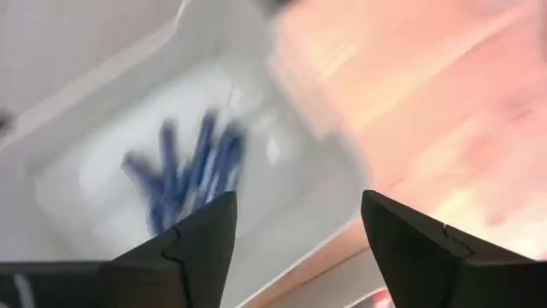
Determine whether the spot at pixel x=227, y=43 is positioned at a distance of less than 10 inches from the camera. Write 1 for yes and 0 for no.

1

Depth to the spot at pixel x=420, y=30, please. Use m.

The spot at pixel x=420, y=30 sits about 0.224 meters away.

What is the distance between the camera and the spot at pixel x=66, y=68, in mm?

Roughly 197 millimeters from the viewpoint.

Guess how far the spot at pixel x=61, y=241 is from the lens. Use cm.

About 19.2 centimeters from the camera.

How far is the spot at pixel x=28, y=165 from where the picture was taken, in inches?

Somewhere near 7.2 inches.

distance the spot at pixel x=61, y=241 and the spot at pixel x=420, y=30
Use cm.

Roughly 31.5 centimeters.

